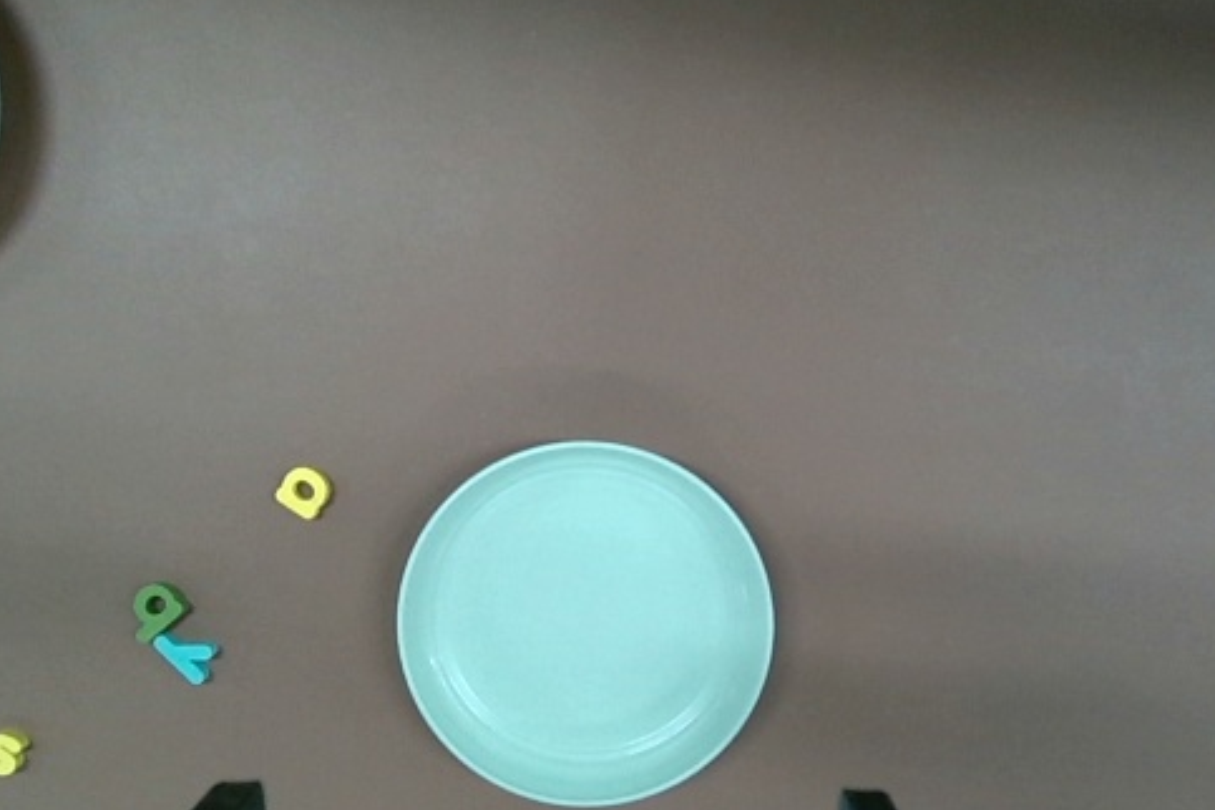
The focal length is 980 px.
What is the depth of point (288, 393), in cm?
52.8
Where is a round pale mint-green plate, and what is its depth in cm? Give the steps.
Position in the image: (587, 615)
Endpoints: (398, 625), (773, 625)
Apparent span = 773 − 398 = 375 px
True span ≈ 20.1 cm
Depth = focal length × true span / apparent span = 980 × 20.1 / 375 = 52.5 cm
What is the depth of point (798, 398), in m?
0.526
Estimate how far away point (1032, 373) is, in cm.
52.4
